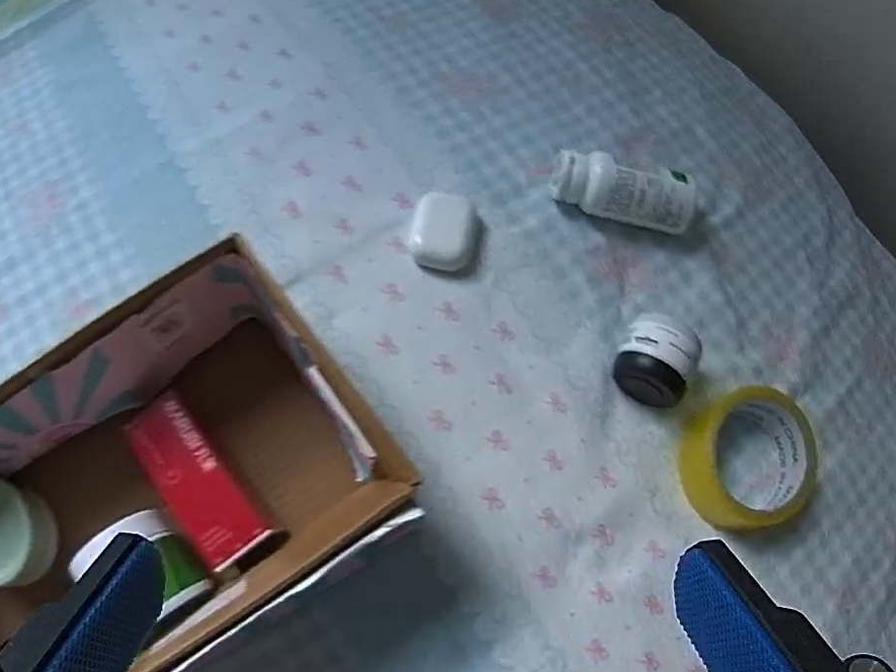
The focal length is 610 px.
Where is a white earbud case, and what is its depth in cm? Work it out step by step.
Position in the image: (443, 230)
Edge pixels: (410, 224), (479, 241)
Span in pixels = sqrt((479 - 410)^2 + (241 - 224)^2) = 71 px
Actual span ≈ 5.0 cm
Distance = focal length * actual span / span in pixels = 610 * 5.0 / 71 = 43.0 cm
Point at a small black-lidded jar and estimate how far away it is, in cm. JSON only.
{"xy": [657, 359], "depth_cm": 37.1}
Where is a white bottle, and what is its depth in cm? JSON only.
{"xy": [624, 190], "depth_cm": 41.2}
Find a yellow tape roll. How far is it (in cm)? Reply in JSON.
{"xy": [748, 456], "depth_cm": 39.6}
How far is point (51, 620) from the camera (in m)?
0.08
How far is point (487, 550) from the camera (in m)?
0.37
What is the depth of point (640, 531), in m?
0.38
